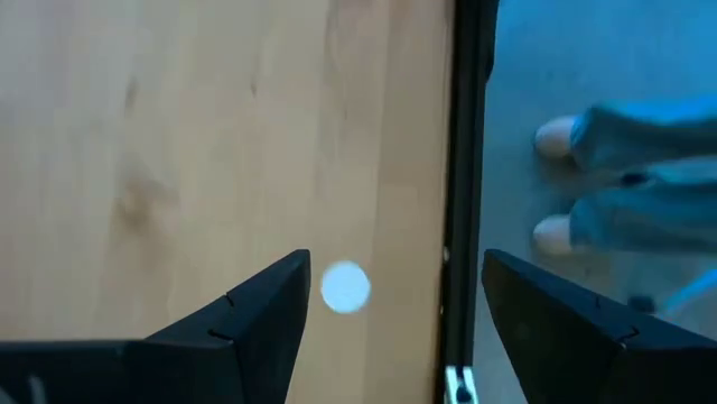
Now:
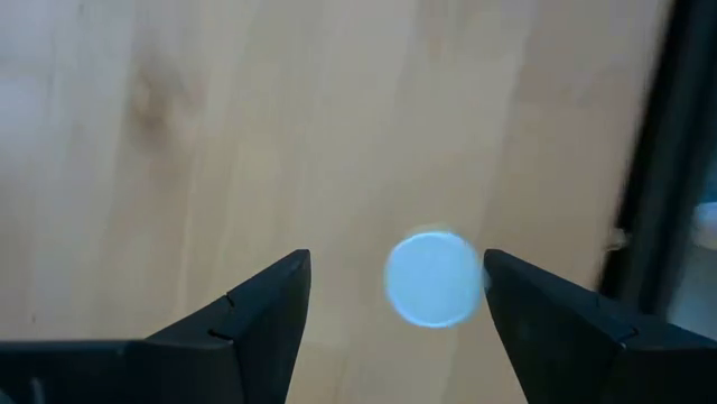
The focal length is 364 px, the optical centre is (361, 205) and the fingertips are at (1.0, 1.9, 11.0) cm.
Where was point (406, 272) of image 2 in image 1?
[332, 287]
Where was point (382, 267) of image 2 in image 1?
[318, 286]
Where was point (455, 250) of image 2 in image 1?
[358, 275]
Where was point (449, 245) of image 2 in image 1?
[355, 272]
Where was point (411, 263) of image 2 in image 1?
[335, 282]
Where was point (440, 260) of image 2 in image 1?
[350, 280]
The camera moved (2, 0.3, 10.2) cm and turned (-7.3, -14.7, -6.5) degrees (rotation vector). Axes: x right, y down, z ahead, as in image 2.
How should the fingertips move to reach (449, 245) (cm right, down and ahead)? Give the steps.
In image 1: (355, 272)
Lens distortion: small, but the shift is too small to rely on once the turn is undone
Depth ≈ 9.9 cm
Right of the camera = (x − centre x) × depth ÷ focal length = (449 − 361) × 9.9 ÷ 364 = 2.4 cm
Down from the camera = (y − centre y) × depth ÷ focal length = (245 − 205) × 9.9 ÷ 364 = 1.1 cm
Offset = (right, down, depth) − fingertips = (2.4, 1.1, 9.9) − (1.0, 1.9, 11.0) = (1.4, -0.8, -1.1) cm
Is that point where the fingertips would close? maybe
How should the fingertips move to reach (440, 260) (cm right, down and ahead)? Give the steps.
In image 1: (350, 280)
Lens distortion: small
Without the rotation = (350, 280) rotated by (7.3, 14.7, 6.5) degrees = (438, 237)
Parallax in y = 237 − 260 = -23 px
Pixels from centre = 237 − 205 = 32 px
Depth = (focal length × move down − pixels from centre × move ahead) ÷ parallax = (364 × 0.3 − 32 × 10.2) ÷ (-23) = (109.2 − 326.4) ÷ (-23) = -217.2 ÷ (-23) = 9.4 cm
Right of the camera = (x − centre x) × depth ÷ focal length = (440 − 361) × 9.4 ÷ 364 = 2.0 cm
Down from the camera = (y − centre y) × depth ÷ focal length = (260 − 205) × 9.4 ÷ 364 = 1.4 cm
Offset = (right, down, depth) − fingertips = (2.0, 1.4, 9.4) − (1.0, 1.9, 11.0) = (1.0, -0.5, -1.6) cm
Is that point where the fingertips would close? yes
